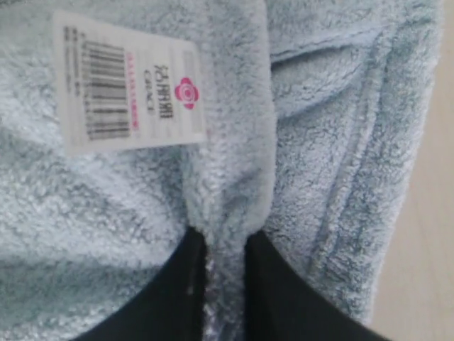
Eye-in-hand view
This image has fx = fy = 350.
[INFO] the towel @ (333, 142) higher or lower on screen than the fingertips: Higher
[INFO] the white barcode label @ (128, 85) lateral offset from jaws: 27 mm to the left
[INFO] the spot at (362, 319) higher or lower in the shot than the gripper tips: Lower
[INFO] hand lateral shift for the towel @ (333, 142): 39 mm to the right
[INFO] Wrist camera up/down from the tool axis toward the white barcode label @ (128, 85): Up
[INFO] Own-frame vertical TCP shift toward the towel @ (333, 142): Up
